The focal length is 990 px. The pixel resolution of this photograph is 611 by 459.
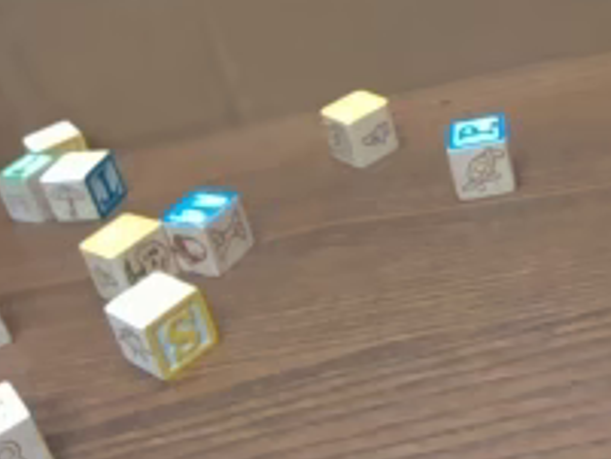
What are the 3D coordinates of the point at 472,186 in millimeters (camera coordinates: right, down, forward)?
(84, -21, 487)

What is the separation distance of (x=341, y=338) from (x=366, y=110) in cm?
16.5

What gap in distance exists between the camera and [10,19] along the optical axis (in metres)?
0.646

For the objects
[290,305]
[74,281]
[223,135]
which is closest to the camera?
[290,305]

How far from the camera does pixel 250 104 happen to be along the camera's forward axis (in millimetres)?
654

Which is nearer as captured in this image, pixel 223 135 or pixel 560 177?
pixel 560 177

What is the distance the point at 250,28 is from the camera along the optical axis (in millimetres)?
625

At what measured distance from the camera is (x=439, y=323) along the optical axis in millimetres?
415

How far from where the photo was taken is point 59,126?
2.164ft

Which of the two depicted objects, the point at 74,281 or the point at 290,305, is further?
the point at 74,281

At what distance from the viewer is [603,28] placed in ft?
1.927

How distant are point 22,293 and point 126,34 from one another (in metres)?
0.185

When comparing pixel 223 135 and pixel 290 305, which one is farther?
pixel 223 135

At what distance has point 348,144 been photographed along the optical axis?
55.2 cm

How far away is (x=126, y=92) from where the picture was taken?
0.664 meters

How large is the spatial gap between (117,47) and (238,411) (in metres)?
0.317

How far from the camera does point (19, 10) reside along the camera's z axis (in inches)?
25.29

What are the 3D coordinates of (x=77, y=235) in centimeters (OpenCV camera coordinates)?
(-12.4, 0.1, 58.2)

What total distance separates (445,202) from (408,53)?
0.157 meters

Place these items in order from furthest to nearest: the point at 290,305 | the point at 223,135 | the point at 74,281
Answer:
the point at 223,135, the point at 74,281, the point at 290,305

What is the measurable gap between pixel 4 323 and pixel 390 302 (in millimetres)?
190

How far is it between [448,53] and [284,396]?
0.944ft

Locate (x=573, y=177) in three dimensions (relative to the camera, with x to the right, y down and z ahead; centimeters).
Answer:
(13.3, -2.5, 47.8)
